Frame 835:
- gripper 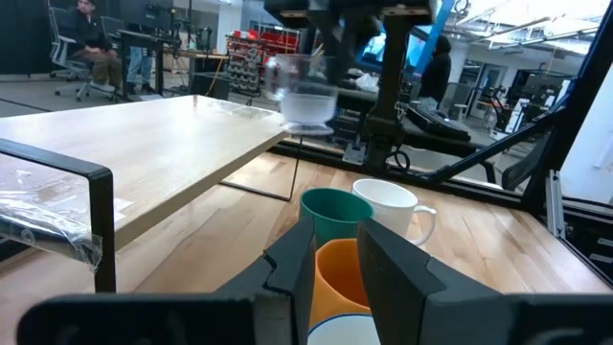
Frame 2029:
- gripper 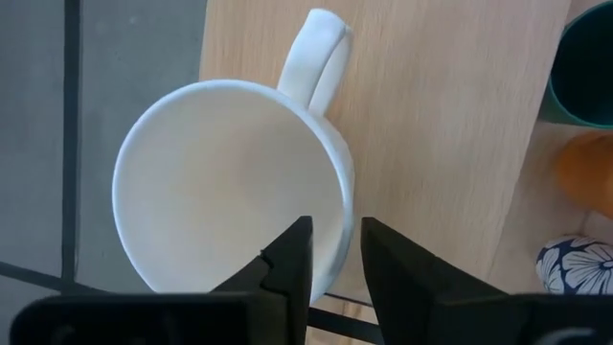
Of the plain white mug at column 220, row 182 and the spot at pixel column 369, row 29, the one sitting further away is the spot at pixel column 369, row 29.
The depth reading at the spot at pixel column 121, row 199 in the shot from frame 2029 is 11.6 centimetres.
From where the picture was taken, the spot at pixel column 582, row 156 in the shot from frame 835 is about 320.3 centimetres away.
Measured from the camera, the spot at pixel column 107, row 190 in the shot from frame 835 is 13.8 centimetres away.
